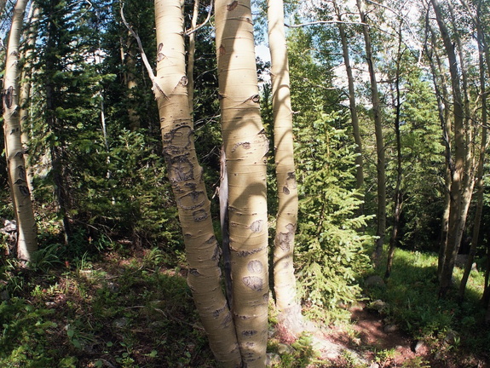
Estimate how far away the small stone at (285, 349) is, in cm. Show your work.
Endpoints: (277, 348), (292, 348)
True span ≈ 21.4 cm
Span in pixels = 292 − 277 = 15 px
Focal length ≈ 310 px
Distance = focal length × true span ÷ span in pixels = 310 × 21.4 ÷ 15 = 442.3 cm
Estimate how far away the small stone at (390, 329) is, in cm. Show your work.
Endpoints: (383, 329), (397, 327)
True span ≈ 30.7 cm
Span in pixels = √((397 − 383)² + (329 − 327)²) = 14 px
Distance = focal length × true span ÷ span in pixels = 310 × 30.7 ÷ 14 = 679.8 cm
